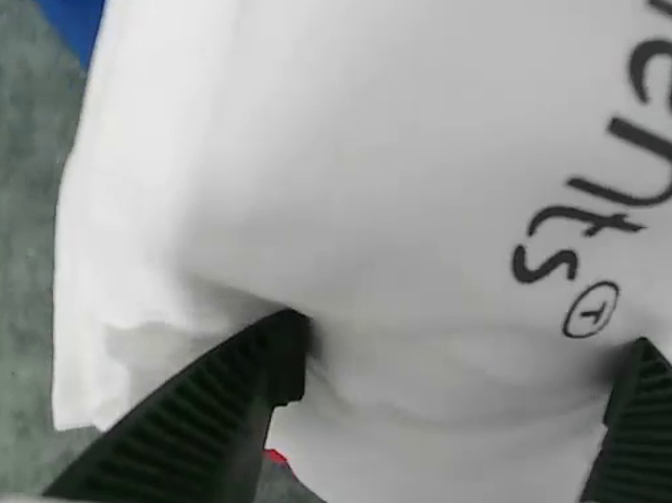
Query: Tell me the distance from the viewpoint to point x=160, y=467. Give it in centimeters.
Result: Close to 8.6 centimeters.
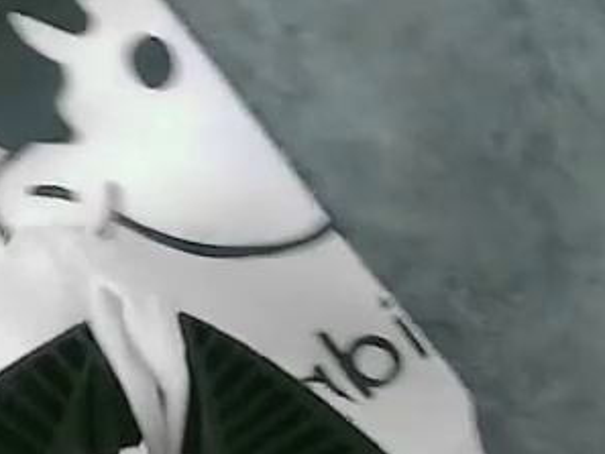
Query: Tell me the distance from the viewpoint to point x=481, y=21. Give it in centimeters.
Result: Close to 21.8 centimeters.
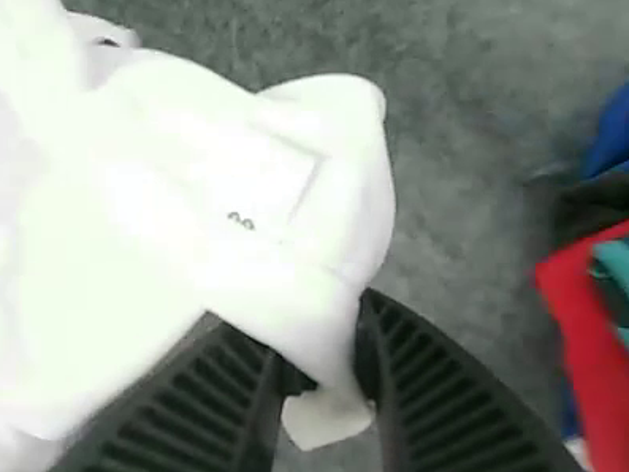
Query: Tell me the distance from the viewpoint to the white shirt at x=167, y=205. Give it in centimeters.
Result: Close to 12.2 centimeters.
